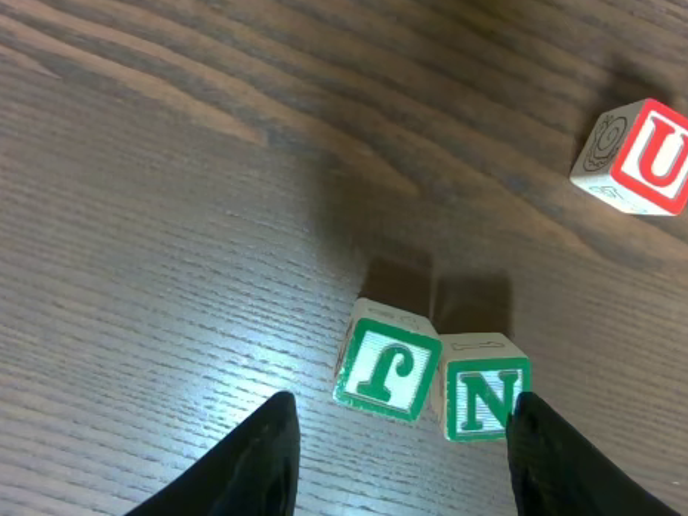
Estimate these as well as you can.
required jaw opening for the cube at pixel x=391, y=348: 0.03 m
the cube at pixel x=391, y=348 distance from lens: 0.16 m
